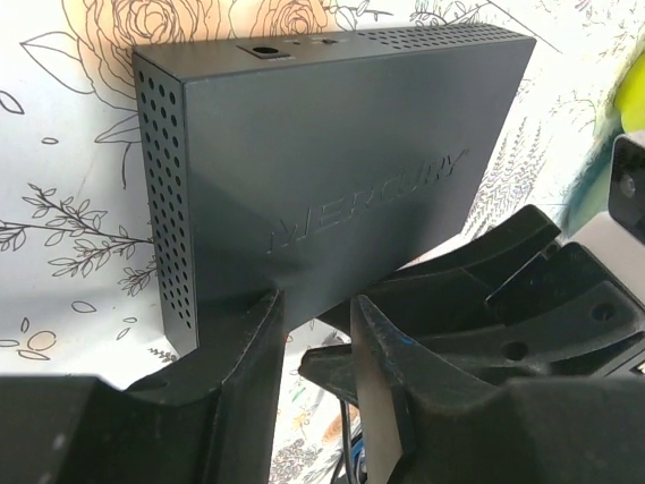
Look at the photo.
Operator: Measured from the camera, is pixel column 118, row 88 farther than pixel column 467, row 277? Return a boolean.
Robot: False
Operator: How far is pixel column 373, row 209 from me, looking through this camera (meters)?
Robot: 0.17
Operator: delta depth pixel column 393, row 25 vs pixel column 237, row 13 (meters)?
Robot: 0.04
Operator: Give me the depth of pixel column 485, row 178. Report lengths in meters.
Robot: 0.29
